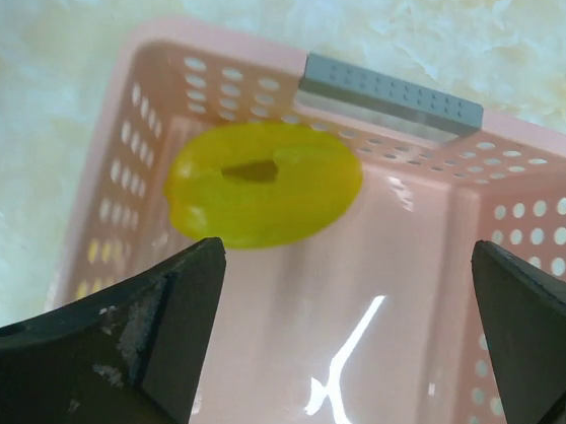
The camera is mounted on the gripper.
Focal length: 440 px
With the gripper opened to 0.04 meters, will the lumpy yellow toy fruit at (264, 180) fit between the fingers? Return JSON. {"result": false}
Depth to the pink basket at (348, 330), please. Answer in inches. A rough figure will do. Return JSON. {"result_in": 10}
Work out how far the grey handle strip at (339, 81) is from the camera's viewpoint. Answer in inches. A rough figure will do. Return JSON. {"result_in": 7}
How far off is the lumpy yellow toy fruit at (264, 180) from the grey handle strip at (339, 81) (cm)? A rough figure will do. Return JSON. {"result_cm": 5}
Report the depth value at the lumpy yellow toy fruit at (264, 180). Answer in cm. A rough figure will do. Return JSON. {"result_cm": 19}
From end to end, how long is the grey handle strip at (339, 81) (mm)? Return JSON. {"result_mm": 78}
